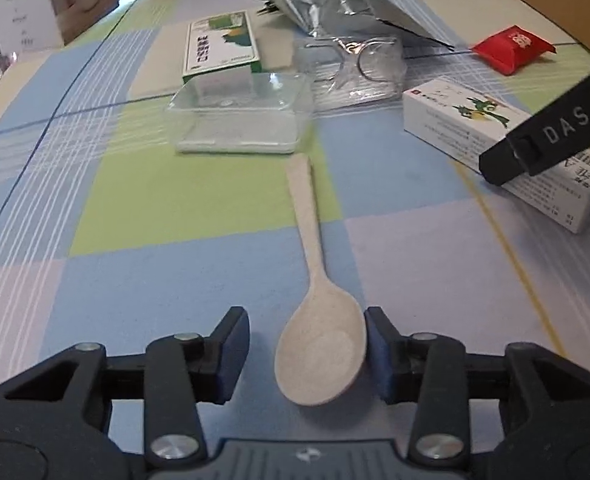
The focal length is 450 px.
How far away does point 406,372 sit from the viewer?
0.326ft

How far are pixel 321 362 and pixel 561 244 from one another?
0.131 meters

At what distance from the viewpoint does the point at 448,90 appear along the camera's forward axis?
240 millimetres

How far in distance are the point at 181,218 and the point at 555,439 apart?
21.0cm

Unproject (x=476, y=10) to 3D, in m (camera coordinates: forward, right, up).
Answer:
(0.401, 0.190, 0.238)

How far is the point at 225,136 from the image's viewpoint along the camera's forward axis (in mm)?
271

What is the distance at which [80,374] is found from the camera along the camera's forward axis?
8.2 centimetres

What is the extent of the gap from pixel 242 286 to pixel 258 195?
0.201 ft

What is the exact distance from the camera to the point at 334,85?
1.003 feet

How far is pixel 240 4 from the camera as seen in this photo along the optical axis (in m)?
0.473

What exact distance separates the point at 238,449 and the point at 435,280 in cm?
14.3

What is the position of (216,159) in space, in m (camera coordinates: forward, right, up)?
(0.269, -0.048, 0.048)

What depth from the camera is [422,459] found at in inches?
2.35

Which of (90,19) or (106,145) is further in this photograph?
(90,19)

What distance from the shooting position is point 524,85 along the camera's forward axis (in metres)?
0.294

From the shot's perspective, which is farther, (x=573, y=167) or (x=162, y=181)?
(x=162, y=181)

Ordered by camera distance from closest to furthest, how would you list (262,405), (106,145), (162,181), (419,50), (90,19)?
1. (262,405)
2. (162,181)
3. (106,145)
4. (419,50)
5. (90,19)
